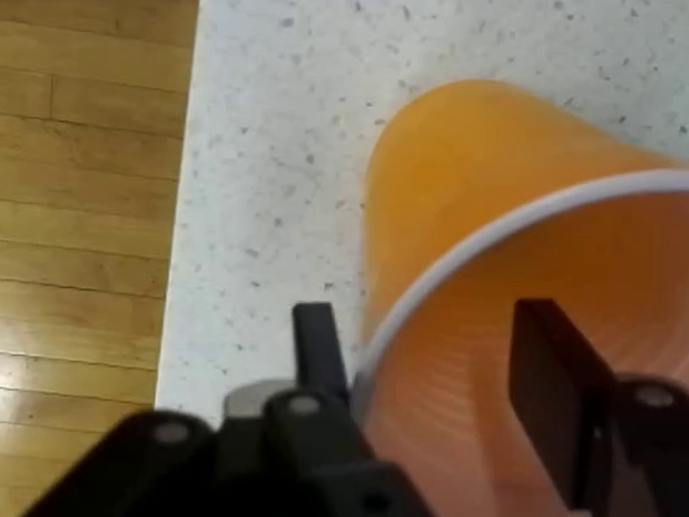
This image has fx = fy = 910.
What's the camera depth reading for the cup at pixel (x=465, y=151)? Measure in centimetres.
18.3
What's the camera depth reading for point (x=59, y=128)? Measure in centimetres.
109.8
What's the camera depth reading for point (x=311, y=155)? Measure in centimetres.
25.0
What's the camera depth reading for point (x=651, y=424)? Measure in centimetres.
12.6
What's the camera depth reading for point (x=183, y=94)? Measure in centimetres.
109.8
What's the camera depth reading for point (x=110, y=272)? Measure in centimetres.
118.7
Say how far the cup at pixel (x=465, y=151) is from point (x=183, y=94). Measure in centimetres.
95.8
